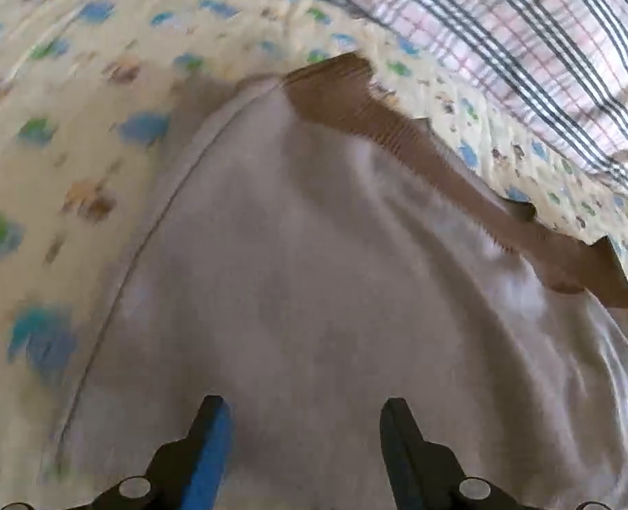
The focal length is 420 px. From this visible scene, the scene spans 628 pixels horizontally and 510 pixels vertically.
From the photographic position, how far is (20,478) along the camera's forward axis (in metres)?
0.104

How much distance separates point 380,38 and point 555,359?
0.361 m

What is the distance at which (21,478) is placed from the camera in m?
0.104

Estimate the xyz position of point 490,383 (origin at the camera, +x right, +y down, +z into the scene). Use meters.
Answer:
(0.092, 0.065, 0.199)

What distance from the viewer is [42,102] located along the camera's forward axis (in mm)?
207

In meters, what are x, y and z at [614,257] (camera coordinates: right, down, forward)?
(0.334, -0.006, 0.386)

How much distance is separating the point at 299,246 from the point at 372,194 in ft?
0.221

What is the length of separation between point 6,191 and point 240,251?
0.123 m

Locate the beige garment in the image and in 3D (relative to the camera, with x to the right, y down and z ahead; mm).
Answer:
[348, 284], at (16, 13, 194)

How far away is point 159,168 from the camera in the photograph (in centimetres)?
21.8

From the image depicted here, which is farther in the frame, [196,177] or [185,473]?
[196,177]

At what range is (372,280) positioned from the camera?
0.200 meters

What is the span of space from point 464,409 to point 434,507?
12.8cm

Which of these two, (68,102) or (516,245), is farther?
(516,245)

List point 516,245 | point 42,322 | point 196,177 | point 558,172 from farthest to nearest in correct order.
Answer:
point 558,172 → point 516,245 → point 196,177 → point 42,322

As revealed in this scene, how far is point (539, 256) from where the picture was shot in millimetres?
351

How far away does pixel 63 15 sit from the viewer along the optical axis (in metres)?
0.251

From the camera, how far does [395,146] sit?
0.295 m
